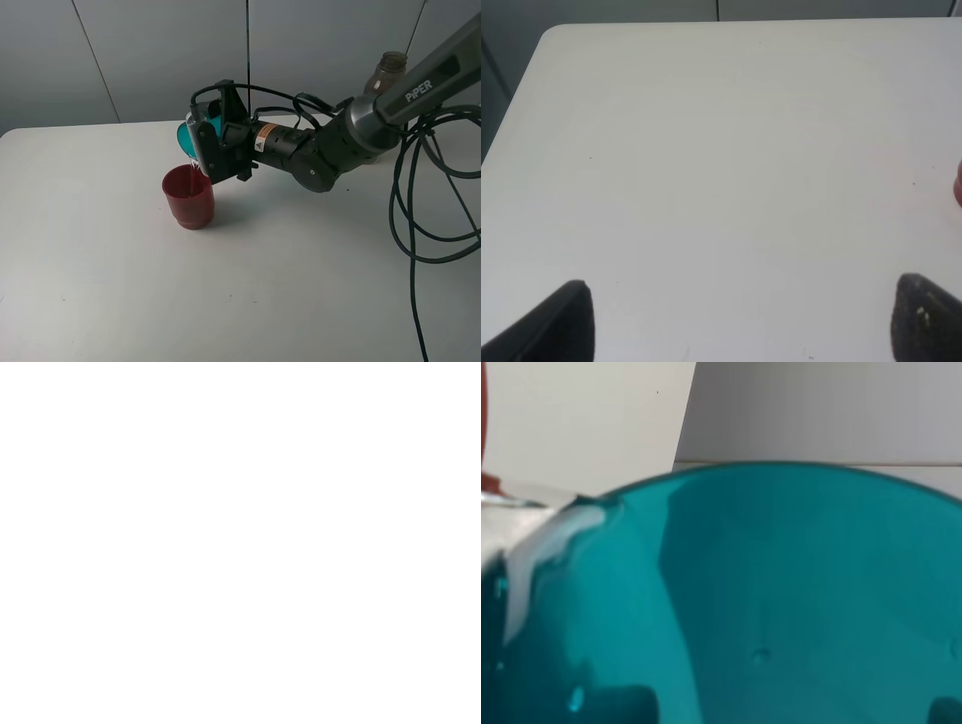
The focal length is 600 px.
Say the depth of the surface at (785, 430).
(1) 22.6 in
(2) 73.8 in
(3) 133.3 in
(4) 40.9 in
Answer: 1
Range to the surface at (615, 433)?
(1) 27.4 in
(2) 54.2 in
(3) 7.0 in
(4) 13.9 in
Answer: 4
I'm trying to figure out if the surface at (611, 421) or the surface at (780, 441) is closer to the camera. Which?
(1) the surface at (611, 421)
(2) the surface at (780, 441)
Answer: 1
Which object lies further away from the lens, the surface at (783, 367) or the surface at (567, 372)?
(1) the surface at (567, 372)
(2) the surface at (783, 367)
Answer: 2
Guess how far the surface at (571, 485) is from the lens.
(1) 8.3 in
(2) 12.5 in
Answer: 2
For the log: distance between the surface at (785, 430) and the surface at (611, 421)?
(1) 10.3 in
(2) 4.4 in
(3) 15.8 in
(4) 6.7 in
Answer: 1
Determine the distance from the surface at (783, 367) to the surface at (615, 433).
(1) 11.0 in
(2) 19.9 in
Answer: 1
